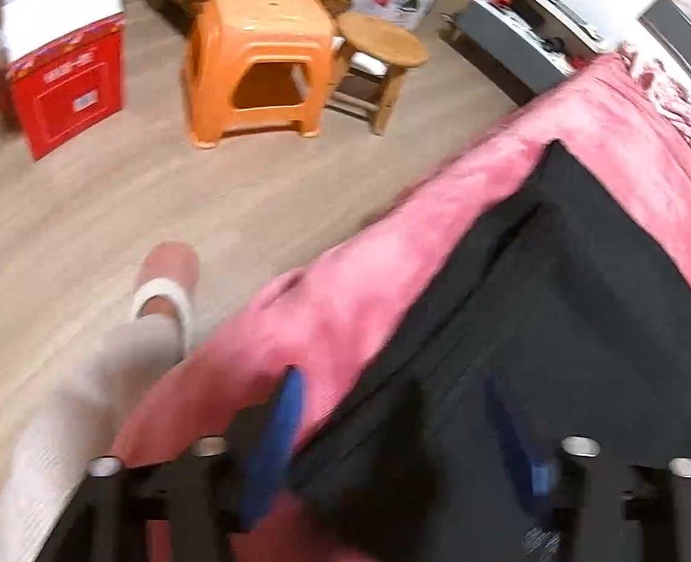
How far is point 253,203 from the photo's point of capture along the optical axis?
0.733 meters

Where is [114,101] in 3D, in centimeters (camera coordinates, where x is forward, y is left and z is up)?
(67.0, 53.9, 39.7)

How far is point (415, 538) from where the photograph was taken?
13.4cm

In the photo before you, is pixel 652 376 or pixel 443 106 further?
pixel 443 106

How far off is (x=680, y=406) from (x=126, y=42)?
4.467ft

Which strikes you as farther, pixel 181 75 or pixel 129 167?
pixel 181 75

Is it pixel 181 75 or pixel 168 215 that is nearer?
pixel 168 215

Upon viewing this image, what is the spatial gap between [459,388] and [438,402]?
1.3 cm

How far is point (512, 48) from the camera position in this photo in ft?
3.975

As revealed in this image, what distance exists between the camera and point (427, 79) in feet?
3.922

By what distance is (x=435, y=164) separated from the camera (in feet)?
3.214

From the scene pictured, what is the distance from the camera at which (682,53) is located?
0.890m

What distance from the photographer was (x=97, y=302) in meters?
0.551

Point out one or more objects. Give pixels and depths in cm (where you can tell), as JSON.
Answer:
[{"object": "pink bed", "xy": [629, 128], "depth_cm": 51.5}, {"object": "black pants", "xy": [598, 336], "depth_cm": 21.5}, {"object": "floor", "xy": [57, 238]}]

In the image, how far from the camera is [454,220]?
240mm

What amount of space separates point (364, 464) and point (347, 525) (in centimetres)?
2.8

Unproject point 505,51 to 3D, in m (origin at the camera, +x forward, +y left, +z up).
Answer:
(1.240, -0.622, 0.946)

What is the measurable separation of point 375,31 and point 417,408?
92.4cm
